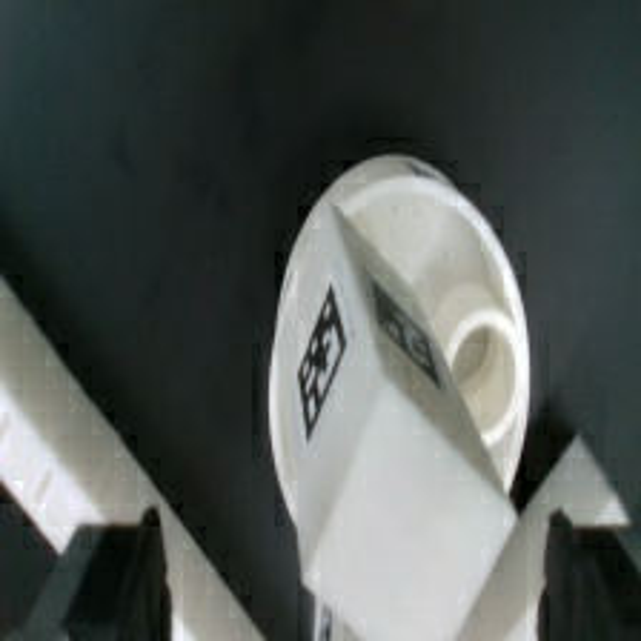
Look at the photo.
In camera coordinates, point [530, 513] has a depth of 0.215 metres.
The distance from the camera to point [442, 213] is 0.181 metres.
The scene depth at point [419, 522] is 0.100 metres.
From where the picture was taken, point [113, 230] is about 0.195 metres away.
Point [164, 233] lies at roughly 0.195 metres from the camera.
The depth of point [98, 38] is 0.180 metres.
